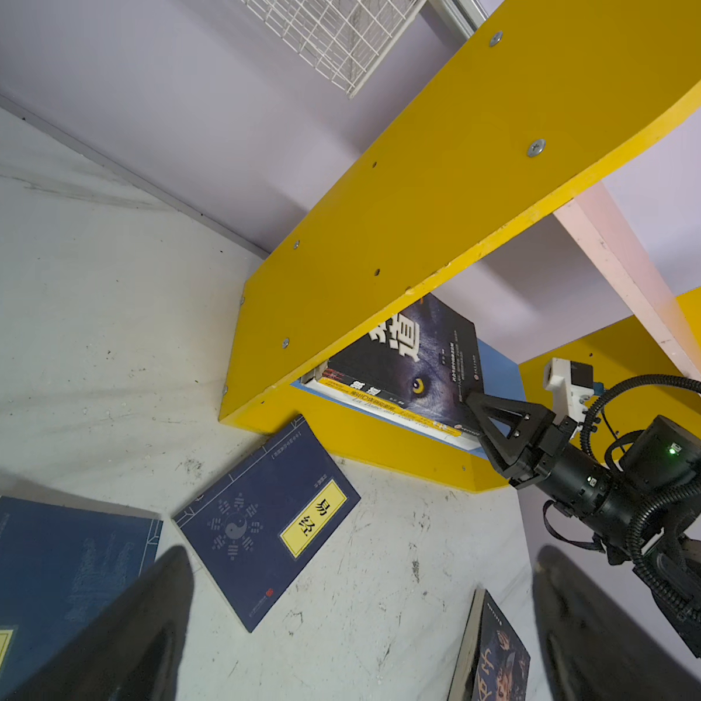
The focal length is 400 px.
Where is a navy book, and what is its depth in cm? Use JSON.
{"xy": [255, 527], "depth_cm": 43.4}
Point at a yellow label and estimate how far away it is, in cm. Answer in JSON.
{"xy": [309, 521], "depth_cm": 47.1}
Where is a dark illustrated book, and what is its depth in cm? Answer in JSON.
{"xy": [492, 660], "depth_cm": 59.2}
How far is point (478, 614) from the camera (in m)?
0.62
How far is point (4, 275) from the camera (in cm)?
37.2
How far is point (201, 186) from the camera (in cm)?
55.1
